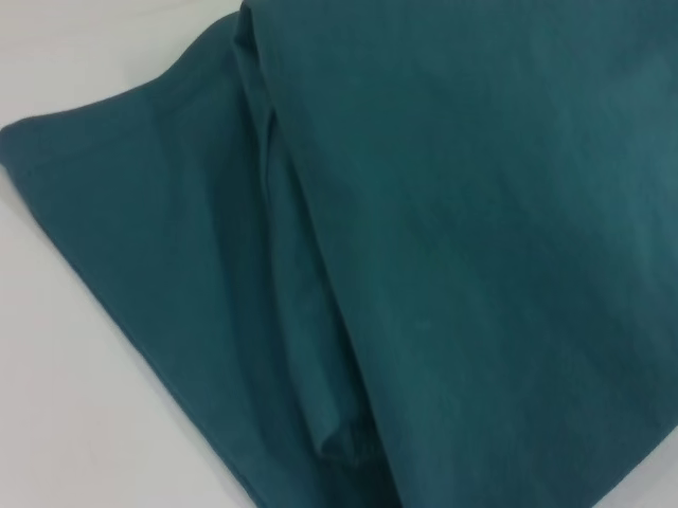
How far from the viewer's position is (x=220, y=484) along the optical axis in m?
0.200

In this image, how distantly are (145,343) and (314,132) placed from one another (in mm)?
95

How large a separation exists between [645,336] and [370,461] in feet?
0.335

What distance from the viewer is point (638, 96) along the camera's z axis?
0.275 metres

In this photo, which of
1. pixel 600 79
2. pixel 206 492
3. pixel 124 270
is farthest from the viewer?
pixel 600 79

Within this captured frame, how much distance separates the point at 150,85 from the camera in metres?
0.283

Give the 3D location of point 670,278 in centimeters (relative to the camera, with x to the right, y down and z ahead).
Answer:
(12.0, 0.7, 23.1)

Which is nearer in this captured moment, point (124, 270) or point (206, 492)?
point (206, 492)

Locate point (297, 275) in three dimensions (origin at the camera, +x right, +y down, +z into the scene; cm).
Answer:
(-1.2, 0.6, 22.8)

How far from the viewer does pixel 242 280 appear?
0.237m

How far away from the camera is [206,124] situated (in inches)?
10.62

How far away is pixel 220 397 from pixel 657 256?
0.163 meters

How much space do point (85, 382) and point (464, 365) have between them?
0.405ft

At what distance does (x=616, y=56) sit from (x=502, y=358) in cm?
15.3

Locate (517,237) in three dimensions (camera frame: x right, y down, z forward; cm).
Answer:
(6.7, -0.8, 23.3)

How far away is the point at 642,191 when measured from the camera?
249 millimetres

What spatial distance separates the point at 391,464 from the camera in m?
0.194

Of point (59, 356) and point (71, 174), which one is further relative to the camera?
point (71, 174)

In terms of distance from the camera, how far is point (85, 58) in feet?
0.967

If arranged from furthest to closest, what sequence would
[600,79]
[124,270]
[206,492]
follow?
1. [600,79]
2. [124,270]
3. [206,492]

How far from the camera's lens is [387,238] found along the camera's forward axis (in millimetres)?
221

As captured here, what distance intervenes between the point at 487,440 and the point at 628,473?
0.166 ft

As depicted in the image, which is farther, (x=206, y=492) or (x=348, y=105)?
(x=348, y=105)
